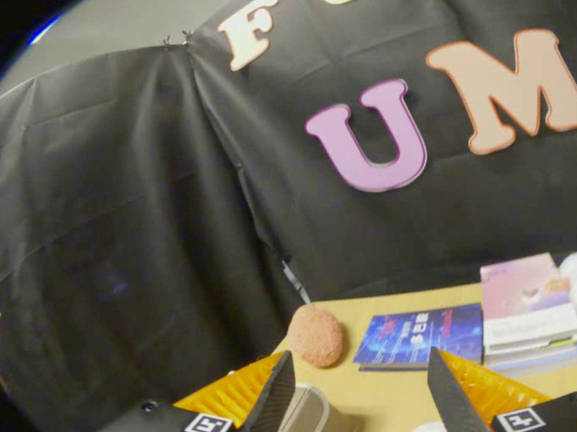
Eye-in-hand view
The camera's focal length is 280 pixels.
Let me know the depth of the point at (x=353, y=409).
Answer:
About 15.2 inches.
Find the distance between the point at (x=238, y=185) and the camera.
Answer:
About 39.7 inches.
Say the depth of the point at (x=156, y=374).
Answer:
About 23.7 inches.
